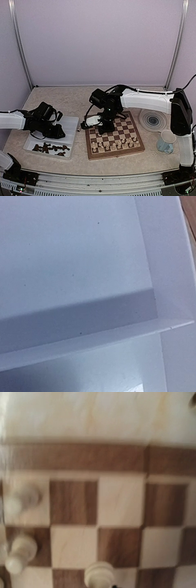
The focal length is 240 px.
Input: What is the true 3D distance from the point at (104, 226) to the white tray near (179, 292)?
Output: about 5.6 cm
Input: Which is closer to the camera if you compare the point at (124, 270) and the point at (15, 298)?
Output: the point at (15, 298)
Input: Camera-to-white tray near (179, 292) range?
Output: about 12.8 cm
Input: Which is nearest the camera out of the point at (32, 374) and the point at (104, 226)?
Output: the point at (32, 374)
